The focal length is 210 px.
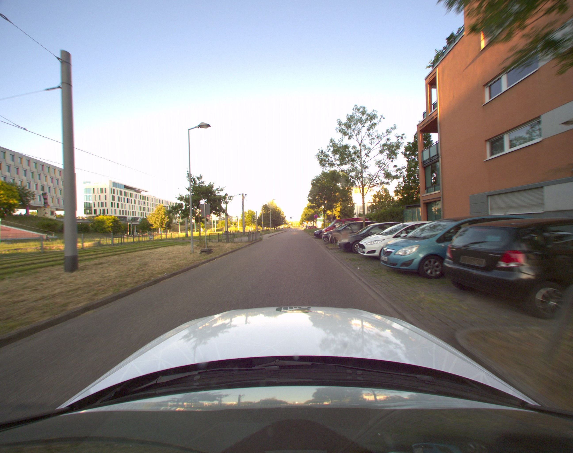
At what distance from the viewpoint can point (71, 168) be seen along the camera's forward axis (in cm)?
748

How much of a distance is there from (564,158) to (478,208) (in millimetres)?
4128

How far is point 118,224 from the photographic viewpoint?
67905 mm

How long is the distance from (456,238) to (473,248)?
63 cm

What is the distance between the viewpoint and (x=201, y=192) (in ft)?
46.7

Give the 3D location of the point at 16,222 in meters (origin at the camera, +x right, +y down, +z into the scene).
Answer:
(-63.58, -0.63, 49.79)

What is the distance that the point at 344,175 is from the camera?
546 inches

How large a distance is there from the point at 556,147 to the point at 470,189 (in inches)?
164

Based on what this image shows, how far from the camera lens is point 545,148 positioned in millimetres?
8383

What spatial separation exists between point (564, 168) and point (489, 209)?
346cm

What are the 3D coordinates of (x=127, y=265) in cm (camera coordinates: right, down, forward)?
(-639, 154, 842)

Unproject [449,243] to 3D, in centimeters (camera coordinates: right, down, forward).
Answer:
(342, 40, 461)

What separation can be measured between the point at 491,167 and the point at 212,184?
16494 millimetres

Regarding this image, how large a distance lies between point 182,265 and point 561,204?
14465mm

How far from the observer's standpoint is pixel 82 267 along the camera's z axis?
800 centimetres

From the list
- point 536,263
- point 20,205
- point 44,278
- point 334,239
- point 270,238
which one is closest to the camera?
point 536,263

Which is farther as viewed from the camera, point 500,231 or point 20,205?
point 20,205

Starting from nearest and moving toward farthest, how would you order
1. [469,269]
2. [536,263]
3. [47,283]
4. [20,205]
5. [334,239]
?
[536,263], [469,269], [47,283], [334,239], [20,205]

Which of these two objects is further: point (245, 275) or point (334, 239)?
point (334, 239)

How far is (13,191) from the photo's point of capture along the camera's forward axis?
4848 centimetres

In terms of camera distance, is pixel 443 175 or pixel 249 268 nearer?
pixel 249 268

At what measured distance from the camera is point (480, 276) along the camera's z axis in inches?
148

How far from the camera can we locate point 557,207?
8061mm
